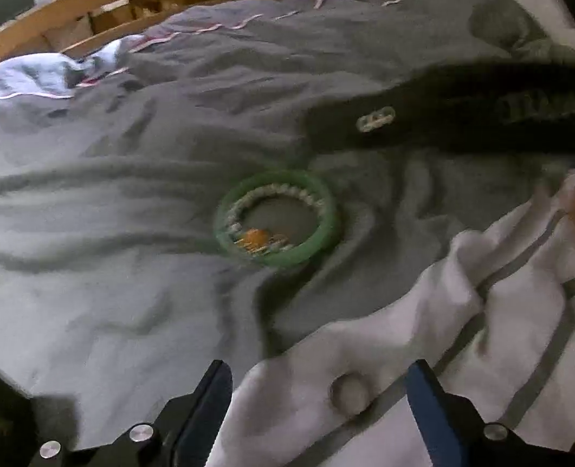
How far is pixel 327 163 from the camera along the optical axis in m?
0.22

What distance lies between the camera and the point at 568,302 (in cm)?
11.8

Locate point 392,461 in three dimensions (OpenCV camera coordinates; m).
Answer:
(0.041, 0.090, 0.106)

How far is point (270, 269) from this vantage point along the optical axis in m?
0.18

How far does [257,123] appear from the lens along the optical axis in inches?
9.78

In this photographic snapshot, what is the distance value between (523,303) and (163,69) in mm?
434

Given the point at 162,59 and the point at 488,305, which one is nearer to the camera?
the point at 488,305

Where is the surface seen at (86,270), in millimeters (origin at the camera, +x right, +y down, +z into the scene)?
(-126, 18, 181)

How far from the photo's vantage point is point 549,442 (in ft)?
0.28

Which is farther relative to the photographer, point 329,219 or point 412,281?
point 329,219

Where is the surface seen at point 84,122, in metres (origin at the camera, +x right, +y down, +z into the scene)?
(-0.215, -0.125, 0.294)

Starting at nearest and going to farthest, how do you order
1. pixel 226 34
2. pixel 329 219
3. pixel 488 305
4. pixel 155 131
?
pixel 488 305, pixel 329 219, pixel 155 131, pixel 226 34

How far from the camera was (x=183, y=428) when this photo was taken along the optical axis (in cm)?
7.1

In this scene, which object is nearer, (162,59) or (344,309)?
(344,309)

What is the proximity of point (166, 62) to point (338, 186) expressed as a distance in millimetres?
317

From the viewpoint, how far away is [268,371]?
0.14 m

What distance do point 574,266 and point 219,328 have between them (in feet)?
0.62

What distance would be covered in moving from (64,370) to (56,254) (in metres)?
0.08

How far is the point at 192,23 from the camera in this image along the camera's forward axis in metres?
0.48

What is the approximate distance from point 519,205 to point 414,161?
0.254 ft

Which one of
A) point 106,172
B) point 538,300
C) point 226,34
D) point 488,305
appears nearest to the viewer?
point 538,300

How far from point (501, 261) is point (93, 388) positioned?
23.1 centimetres

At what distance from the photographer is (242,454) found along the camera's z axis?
0.11 m
